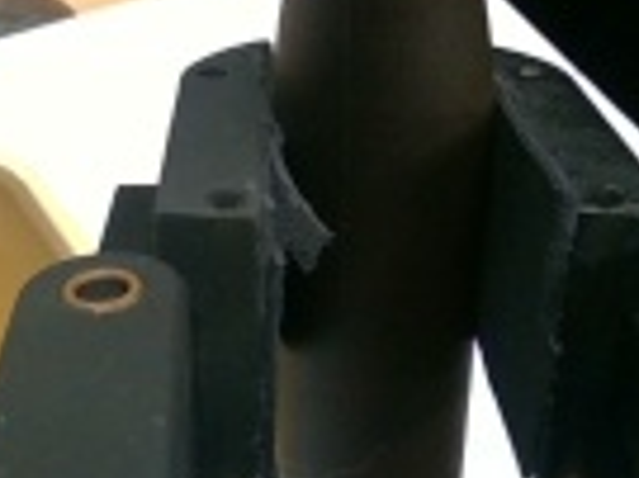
From this vantage point, how far off is the spot at (338, 390)? A rough figure will do. Answer: 10 cm
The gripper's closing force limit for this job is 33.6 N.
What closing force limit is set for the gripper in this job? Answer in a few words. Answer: 33.6 N
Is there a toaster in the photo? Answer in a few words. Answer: No, there is no toaster.
Which has more distance from the camera: the spot at (92, 2) or the point at (381, 26)? Answer: the spot at (92, 2)
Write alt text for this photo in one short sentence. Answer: A dark brown cylindrical object stands between two dark gripper jaws.
Identify the one closer to the camera: the spot at (40, 196) or the spot at (523, 295). Answer: the spot at (523, 295)
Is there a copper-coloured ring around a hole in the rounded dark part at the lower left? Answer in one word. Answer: Yes
